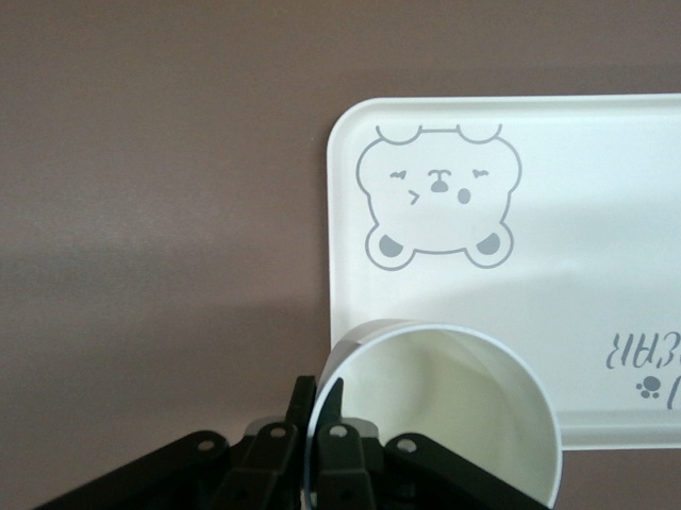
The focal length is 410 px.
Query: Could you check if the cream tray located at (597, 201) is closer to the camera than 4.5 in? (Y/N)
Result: N.
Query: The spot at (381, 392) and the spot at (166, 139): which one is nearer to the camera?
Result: Pretty sure it's the spot at (381, 392).
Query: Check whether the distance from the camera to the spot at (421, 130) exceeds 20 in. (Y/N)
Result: N.
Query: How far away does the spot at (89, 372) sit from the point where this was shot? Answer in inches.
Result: Approximately 10.6 in.
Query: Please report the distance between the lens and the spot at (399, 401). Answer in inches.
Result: Its depth is about 7.9 in.
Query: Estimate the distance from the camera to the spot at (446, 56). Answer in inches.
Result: Around 10.0 in.
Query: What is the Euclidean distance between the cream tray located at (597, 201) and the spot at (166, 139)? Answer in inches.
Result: Straight line: 10.8 in.
